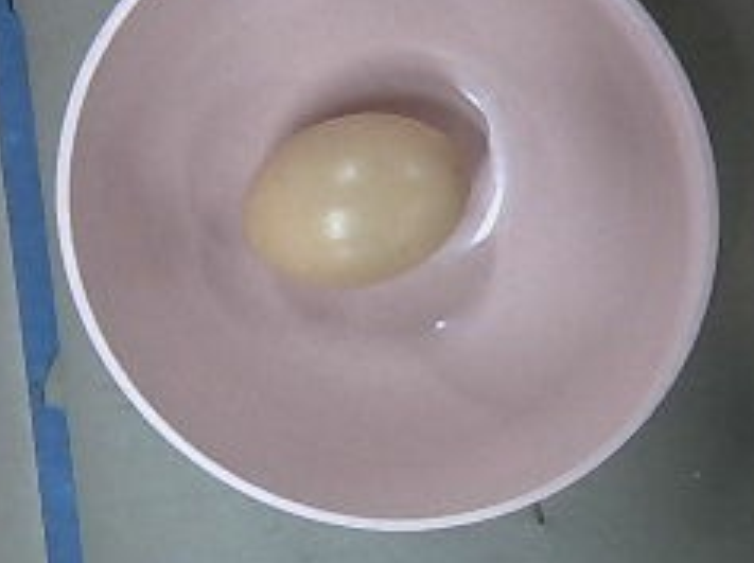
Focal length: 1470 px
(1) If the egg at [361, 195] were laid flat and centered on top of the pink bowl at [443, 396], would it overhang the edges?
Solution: no
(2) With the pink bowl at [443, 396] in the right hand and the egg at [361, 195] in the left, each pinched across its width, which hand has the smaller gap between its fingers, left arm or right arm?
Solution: left arm
